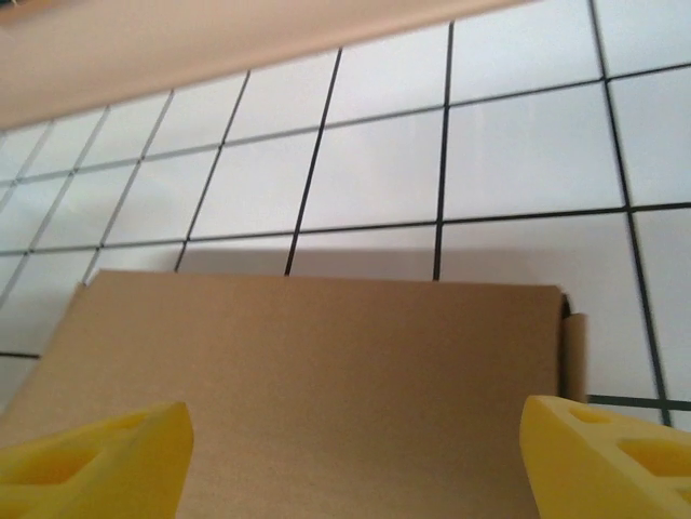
Is point (x=19, y=197) farther from the camera than point (x=545, y=240), or is it the other way around? Reply in plain English.
=> That's point (x=19, y=197).
Looking at this photo, what's the depth of point (x=348, y=212)? Reply in plain English.
=> Depth: 29.3 centimetres.
Report the depth value at point (x=610, y=78). Reply in plain English.
=> Around 26.8 centimetres.
How much distance separates the camera from point (x=601, y=404)? Reply in plain English.
=> Looks like 18.7 centimetres.
Depth-wise, point (x=381, y=203) or point (x=577, y=463): which comes first? Reply in plain English.
=> Point (x=577, y=463), by the look of it.
how far is it point (x=601, y=404) to point (x=545, y=240)
Reply in plain English.
=> It's about 8.8 centimetres.
